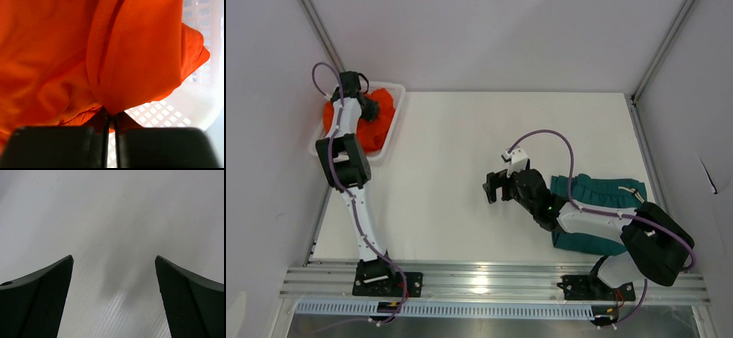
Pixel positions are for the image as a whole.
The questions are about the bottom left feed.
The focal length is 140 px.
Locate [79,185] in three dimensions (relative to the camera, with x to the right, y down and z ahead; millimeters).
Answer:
(-88, -180, 353)

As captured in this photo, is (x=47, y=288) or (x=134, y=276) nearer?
(x=47, y=288)

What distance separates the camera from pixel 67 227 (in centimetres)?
31.2

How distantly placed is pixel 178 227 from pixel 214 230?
2.49 inches

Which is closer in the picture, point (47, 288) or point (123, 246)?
point (47, 288)

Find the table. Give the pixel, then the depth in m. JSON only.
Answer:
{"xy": [115, 215], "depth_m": 0.301}

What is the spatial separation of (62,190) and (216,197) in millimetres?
358

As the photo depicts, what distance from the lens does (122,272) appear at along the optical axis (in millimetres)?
255

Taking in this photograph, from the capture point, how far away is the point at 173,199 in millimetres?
290

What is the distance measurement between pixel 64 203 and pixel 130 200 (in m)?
0.16

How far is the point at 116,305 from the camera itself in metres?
0.24

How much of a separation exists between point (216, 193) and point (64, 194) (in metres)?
0.35

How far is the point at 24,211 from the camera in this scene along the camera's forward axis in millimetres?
355

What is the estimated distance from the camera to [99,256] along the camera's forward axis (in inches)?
10.78

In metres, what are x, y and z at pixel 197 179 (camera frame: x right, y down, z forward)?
(0.184, -0.165, 0.297)

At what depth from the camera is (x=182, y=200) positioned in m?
0.28

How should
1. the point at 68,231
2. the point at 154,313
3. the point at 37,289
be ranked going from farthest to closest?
the point at 68,231
the point at 154,313
the point at 37,289

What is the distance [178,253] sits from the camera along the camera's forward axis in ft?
0.81
